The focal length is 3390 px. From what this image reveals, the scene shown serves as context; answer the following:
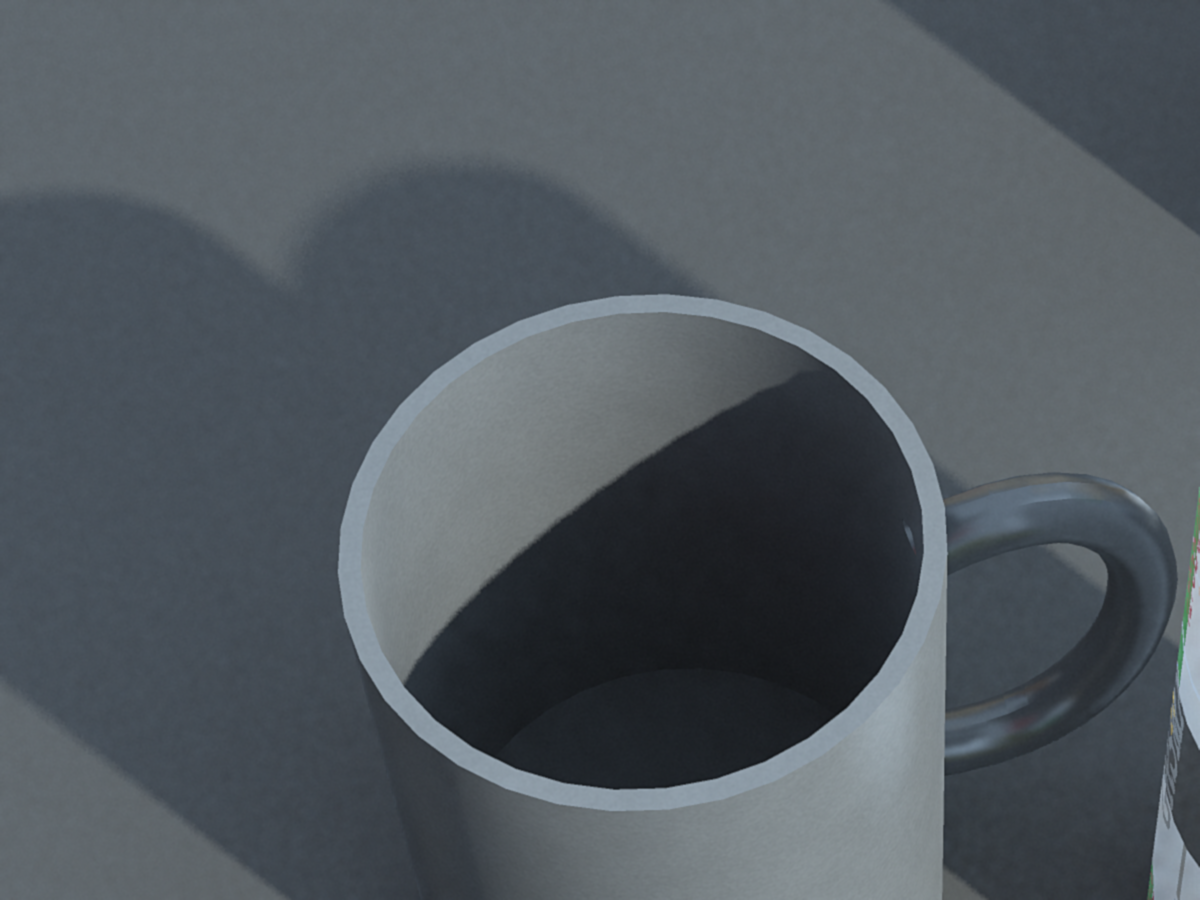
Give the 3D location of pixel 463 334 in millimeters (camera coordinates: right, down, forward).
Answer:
(-24, -20, 593)

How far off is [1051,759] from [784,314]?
9.8 centimetres

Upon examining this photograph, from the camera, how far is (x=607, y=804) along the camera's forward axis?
42.5 cm

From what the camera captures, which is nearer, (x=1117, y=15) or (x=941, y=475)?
(x=941, y=475)

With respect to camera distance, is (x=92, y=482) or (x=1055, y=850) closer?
(x=1055, y=850)

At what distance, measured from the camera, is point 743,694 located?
21.42 inches

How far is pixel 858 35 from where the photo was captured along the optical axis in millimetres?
624

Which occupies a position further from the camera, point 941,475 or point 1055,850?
point 941,475

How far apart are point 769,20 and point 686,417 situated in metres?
0.160

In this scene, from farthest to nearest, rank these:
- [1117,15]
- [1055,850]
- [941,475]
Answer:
[1117,15] > [941,475] > [1055,850]

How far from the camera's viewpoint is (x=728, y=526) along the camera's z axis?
51.0 cm

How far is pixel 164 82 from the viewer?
2.070 feet

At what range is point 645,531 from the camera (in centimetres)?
51.3

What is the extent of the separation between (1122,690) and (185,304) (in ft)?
0.623

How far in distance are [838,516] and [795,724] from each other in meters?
0.061

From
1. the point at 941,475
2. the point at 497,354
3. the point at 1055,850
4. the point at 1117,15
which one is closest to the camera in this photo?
the point at 497,354

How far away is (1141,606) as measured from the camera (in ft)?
1.592

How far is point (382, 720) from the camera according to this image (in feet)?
1.467

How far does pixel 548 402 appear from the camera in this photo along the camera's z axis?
18.90 inches

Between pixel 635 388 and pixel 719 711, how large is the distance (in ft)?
0.263

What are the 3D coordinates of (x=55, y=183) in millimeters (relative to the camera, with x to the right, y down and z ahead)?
(-99, -49, 619)

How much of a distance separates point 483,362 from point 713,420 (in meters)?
0.040

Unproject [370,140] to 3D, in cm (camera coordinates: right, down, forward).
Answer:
(-4.2, -5.6, 61.9)
